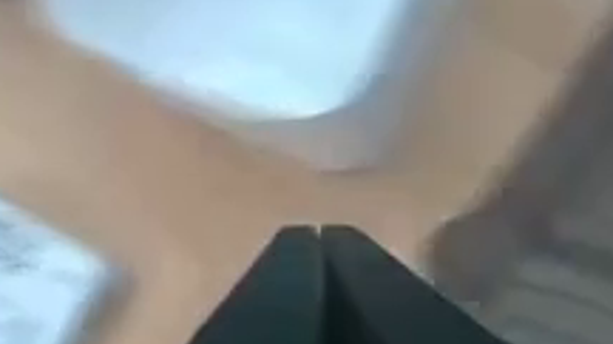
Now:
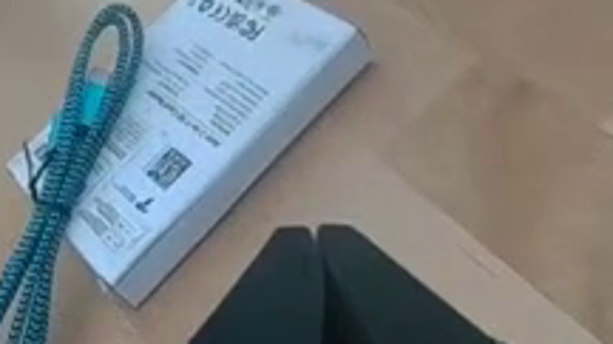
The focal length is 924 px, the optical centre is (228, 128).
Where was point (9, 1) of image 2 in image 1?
out of view
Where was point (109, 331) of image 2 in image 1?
out of view
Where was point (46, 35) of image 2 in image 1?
out of view
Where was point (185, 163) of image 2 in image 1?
out of view
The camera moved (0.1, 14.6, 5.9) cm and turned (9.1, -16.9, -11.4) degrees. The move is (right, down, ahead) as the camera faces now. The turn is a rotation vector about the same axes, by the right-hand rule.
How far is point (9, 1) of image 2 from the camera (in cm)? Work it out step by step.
Same point in image 1: out of view, so can't triangulate
Depth ≈ 44.8 cm
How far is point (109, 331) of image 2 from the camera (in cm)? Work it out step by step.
Same point in image 1: out of view, so can't triangulate
Depth ≈ 29.7 cm
